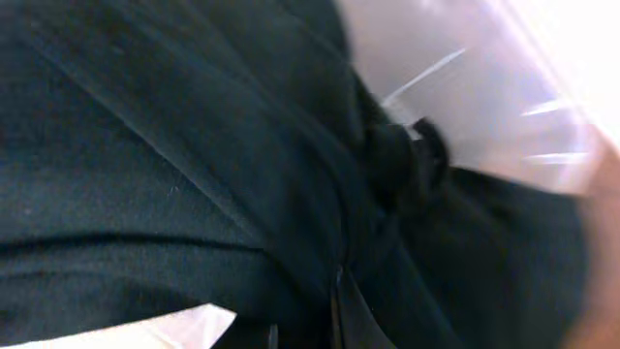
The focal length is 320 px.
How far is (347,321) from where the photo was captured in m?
0.062

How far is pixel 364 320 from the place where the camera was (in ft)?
0.206
